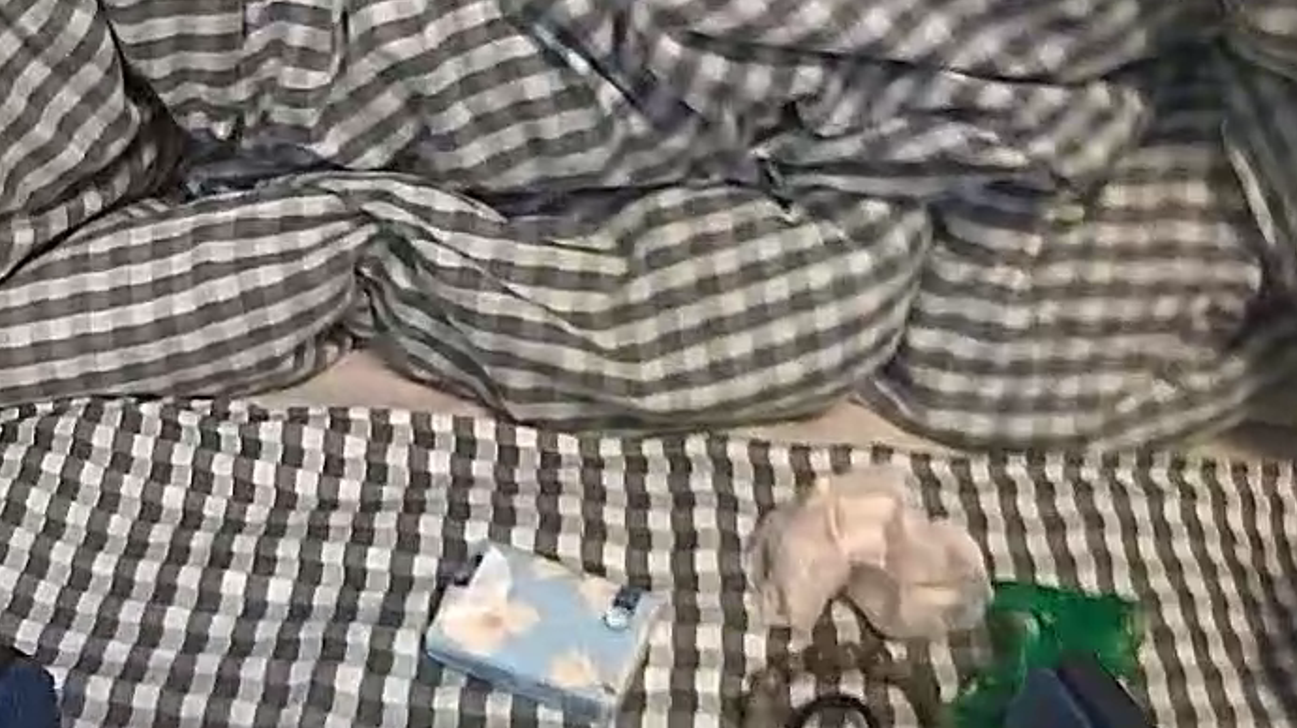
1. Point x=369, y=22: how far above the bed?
approx. 169 millimeters
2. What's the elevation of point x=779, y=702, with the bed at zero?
approx. 0 millimeters
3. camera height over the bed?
approx. 342 millimeters
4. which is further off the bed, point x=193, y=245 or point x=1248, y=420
point x=193, y=245
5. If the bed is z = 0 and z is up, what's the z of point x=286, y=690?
approx. 0 millimeters
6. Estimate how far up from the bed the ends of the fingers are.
approx. 239 millimeters
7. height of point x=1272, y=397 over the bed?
approx. 40 millimeters
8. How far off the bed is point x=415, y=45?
approx. 161 millimeters
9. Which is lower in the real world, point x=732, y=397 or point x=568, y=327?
point x=732, y=397
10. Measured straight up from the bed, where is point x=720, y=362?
approx. 42 millimeters
